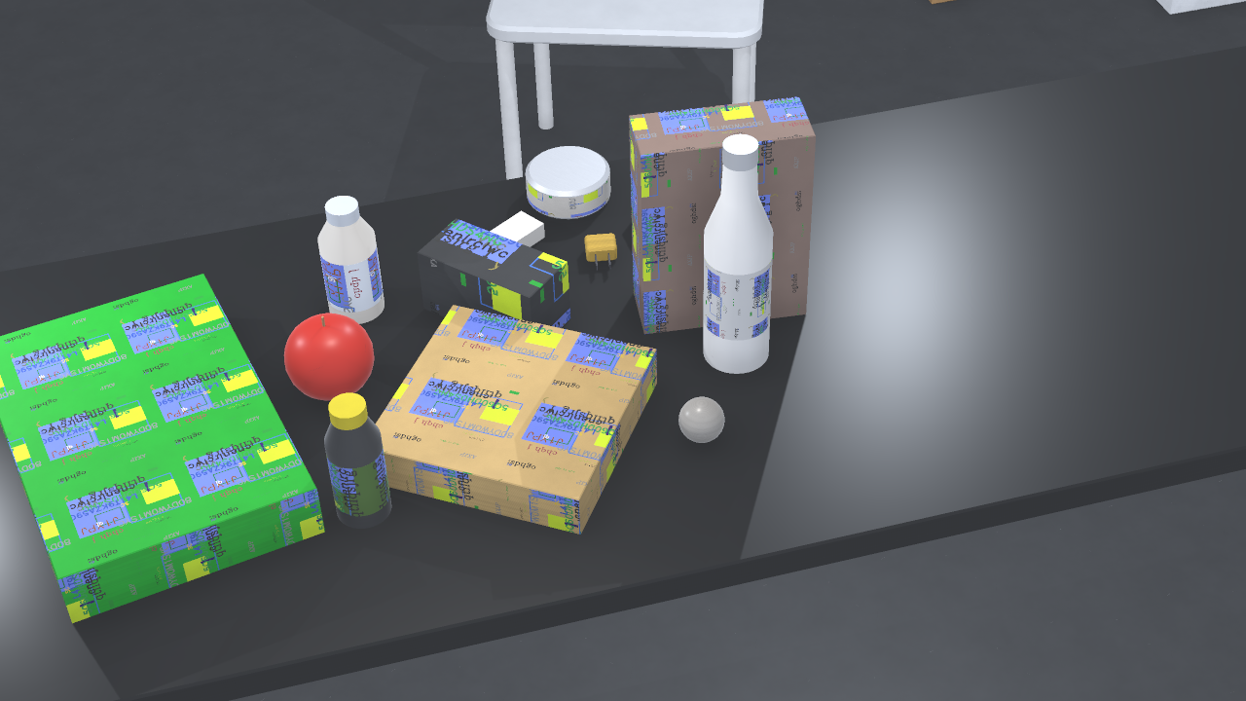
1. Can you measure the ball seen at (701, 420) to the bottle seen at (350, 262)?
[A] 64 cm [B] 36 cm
[B] 36 cm
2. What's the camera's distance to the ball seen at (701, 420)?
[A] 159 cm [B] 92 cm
[A] 159 cm
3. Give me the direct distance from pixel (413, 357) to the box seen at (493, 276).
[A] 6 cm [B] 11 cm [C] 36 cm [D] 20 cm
[B] 11 cm
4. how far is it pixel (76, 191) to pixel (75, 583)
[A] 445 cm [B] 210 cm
[B] 210 cm
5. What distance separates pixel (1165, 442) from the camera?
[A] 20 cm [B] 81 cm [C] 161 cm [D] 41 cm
[C] 161 cm
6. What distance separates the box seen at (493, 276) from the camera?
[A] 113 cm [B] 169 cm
[B] 169 cm
